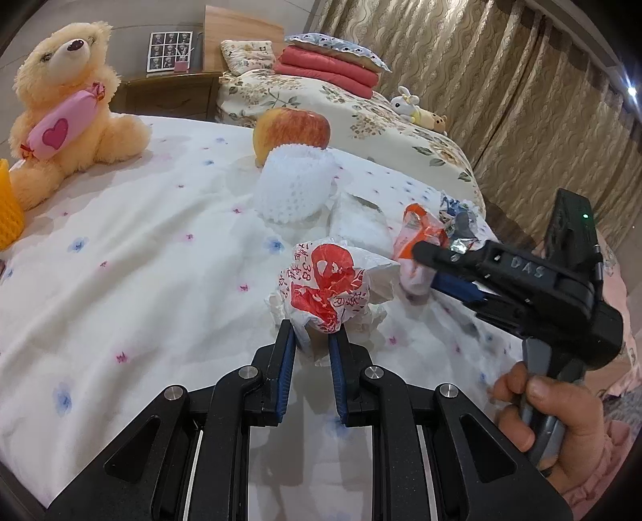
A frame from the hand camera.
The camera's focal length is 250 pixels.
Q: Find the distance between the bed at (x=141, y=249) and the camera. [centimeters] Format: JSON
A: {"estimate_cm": 14.8}
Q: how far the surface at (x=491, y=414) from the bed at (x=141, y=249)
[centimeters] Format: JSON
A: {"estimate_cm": 30.0}
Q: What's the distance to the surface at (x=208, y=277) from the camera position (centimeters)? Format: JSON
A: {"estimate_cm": 15.3}
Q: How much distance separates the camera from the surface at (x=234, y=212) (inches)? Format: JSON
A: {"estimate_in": 8.1}
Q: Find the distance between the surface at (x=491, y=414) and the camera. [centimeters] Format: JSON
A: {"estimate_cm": 13.1}
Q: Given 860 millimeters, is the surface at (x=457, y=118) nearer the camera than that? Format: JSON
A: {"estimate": false}
